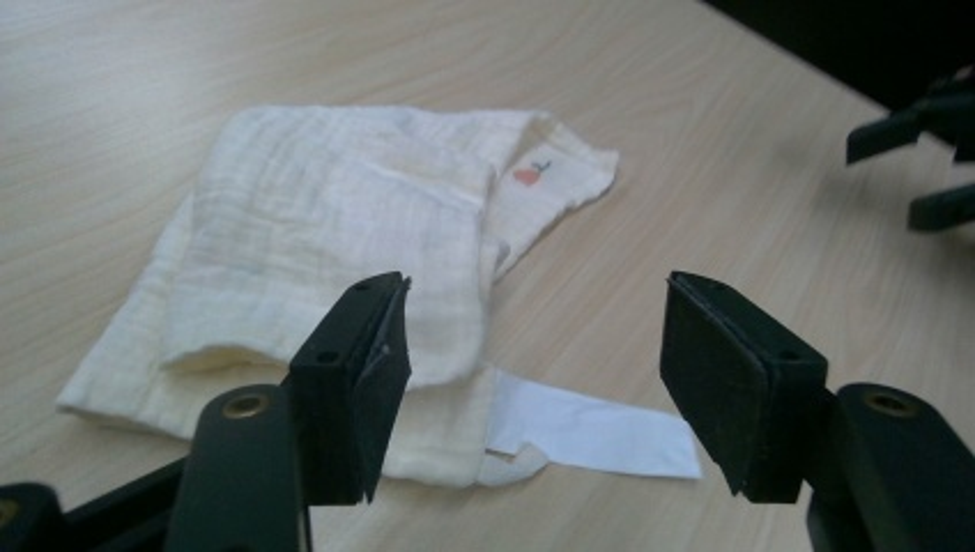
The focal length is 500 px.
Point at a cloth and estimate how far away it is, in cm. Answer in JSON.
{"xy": [334, 242], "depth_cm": 19.1}
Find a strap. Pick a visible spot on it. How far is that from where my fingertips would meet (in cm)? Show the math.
Where the fingertips would meet: at (532, 304), depth ≈ 11.2 cm
Strap: at (587, 426), depth ≈ 19.8 cm
Ahead = object depth - fingertip depth = 19.8 - 11.2 = 8.6 cm
Right of the fingertips ≈ 3.0 cm
Down from the fingertips ≈ 5.4 cm
Straight-line distance = √(ahead² + right² + down²) = √(8.6² + 3.0² + 5.4²) = 10.6 cm
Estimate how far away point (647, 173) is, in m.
0.310
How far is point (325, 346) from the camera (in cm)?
7.4
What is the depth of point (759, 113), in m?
0.397
